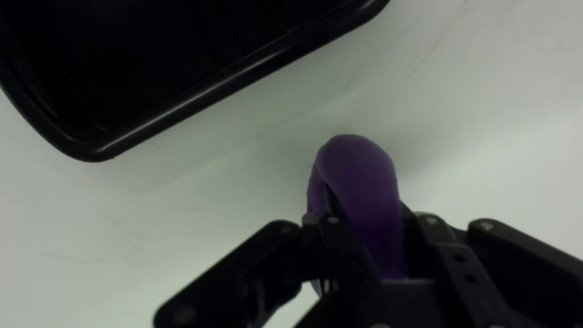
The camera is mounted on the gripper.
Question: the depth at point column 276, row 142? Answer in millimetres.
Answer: Maybe 223 mm.

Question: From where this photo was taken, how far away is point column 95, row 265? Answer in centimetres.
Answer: About 25.9 cm from the camera.

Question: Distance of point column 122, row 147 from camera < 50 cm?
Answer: Yes

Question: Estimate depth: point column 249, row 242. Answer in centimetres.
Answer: I'd estimate 11.3 cm.

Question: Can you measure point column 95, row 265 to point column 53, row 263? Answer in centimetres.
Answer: Close to 3.6 cm.

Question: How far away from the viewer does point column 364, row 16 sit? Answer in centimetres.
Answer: Roughly 17.5 cm from the viewpoint.

